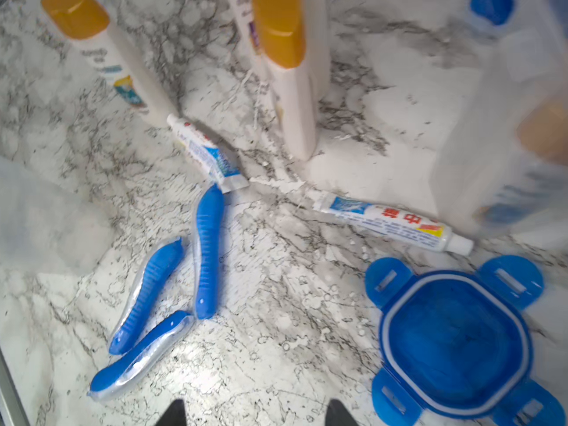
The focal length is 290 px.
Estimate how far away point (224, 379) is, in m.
0.234
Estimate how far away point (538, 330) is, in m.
0.187
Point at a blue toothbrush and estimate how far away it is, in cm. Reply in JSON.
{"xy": [161, 264], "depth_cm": 25.3}
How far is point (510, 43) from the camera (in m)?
0.102
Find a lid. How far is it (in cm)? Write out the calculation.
Location: (275, 35)
Edge pixels: (257, 33), (304, 29)
Apparent size = sqrt((304 - 257)^2 + (33 - 29)^2) = 47 px
Real size ≈ 2.3 cm
Depth = focal length * real size / apparent size = 290 * 2.3 / 47 = 14.2 cm
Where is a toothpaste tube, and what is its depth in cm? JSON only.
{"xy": [392, 222], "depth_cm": 20.7}
